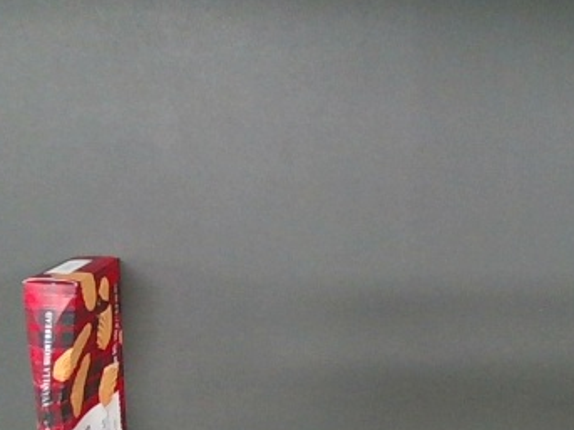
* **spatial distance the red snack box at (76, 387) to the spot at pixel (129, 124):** 21.2 cm
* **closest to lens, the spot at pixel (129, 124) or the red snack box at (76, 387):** the red snack box at (76, 387)
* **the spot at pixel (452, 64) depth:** 53.0 cm
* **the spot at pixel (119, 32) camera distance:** 53.2 cm
